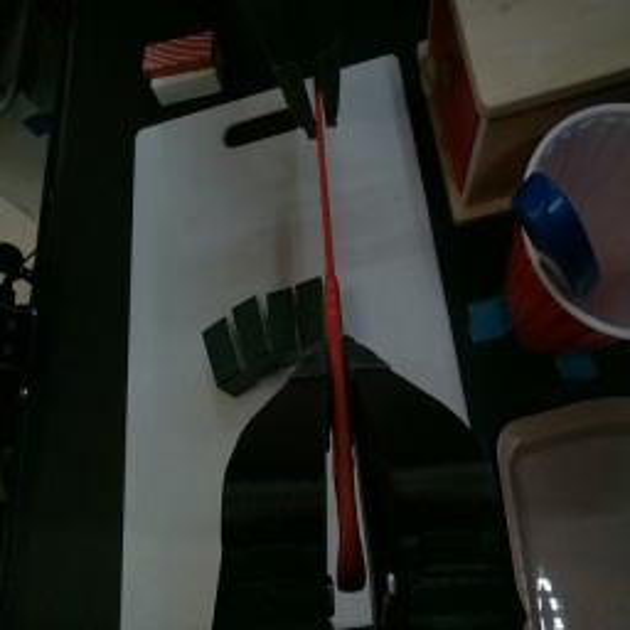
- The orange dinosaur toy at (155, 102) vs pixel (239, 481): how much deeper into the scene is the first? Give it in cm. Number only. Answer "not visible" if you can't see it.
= not visible
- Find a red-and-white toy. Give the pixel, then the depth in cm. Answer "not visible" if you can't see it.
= (185, 57), 38.4 cm
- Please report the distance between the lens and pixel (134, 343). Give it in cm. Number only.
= 34.9
